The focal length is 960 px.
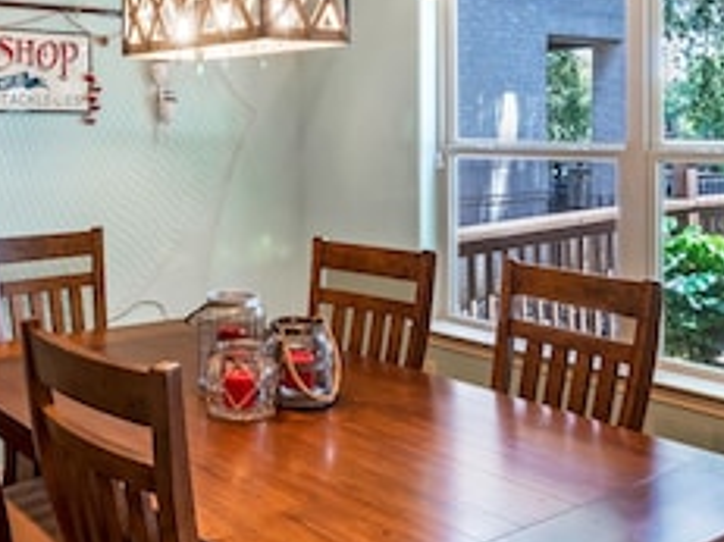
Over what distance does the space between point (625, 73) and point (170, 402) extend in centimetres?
242

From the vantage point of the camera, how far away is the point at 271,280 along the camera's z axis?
14.1 feet

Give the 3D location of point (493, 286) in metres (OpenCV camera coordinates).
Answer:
(0.48, 0.05, 3.87)

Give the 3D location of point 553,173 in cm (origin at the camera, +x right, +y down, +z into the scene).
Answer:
(66, -36, 358)

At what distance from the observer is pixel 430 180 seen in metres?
3.93

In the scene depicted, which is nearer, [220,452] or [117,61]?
[220,452]

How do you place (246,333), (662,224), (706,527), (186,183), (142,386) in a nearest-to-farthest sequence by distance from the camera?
(142,386)
(706,527)
(246,333)
(662,224)
(186,183)

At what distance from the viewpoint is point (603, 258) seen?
3469 mm

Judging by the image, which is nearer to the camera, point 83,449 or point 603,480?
point 83,449

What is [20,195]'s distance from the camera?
343 cm

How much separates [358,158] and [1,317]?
5.77 ft

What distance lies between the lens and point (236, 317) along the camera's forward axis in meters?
2.14

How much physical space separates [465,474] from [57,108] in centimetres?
236

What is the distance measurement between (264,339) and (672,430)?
1.62m

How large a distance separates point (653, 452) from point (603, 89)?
5.73 ft

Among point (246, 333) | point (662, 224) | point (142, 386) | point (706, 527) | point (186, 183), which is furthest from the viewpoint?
point (186, 183)

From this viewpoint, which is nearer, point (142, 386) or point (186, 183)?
point (142, 386)

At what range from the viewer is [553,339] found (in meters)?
2.38

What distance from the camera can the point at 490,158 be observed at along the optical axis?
378 cm

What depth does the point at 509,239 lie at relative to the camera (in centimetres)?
380

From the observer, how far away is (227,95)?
4038 millimetres

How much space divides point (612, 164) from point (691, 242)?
35cm

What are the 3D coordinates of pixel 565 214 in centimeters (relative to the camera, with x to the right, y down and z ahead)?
(70, -21, 358)
